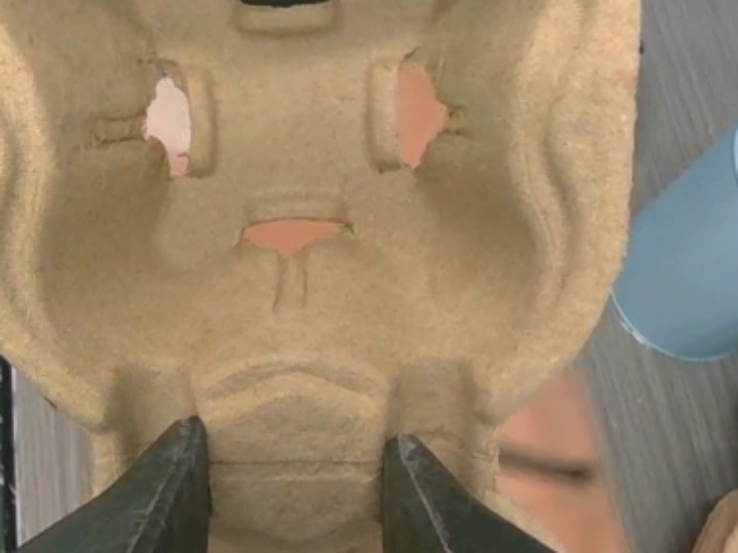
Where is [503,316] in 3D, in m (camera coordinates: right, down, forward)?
(0.022, 0.007, 0.142)

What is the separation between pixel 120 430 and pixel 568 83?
0.292ft

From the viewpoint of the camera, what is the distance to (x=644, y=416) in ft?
1.713

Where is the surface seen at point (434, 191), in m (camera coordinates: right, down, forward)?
(0.011, -0.015, 0.154)

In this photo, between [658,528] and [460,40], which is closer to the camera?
[460,40]

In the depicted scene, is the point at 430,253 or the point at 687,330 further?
the point at 687,330

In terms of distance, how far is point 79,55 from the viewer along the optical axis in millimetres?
134

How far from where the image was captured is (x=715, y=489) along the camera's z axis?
51.3 cm

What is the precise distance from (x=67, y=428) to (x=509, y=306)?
0.364 meters

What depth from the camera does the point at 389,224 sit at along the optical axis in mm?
157

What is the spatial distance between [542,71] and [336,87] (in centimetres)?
4.0

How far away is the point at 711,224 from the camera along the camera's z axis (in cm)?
45.8

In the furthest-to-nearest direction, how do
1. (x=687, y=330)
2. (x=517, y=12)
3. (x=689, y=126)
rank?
(x=689, y=126) > (x=687, y=330) > (x=517, y=12)

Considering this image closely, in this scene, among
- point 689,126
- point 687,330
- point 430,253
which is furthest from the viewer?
point 689,126

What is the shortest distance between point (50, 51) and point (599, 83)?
0.081 metres

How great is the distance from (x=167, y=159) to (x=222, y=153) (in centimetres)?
1.1

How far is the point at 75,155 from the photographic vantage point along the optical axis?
13.3 cm

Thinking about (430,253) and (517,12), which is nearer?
(517,12)

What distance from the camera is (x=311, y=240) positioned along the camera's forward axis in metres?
0.157

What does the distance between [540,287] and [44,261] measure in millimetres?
78

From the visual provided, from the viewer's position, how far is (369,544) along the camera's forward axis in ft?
0.492

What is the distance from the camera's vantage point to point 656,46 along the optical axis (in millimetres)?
647

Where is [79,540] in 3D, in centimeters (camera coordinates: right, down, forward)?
(-3.2, 2.9, 9.0)
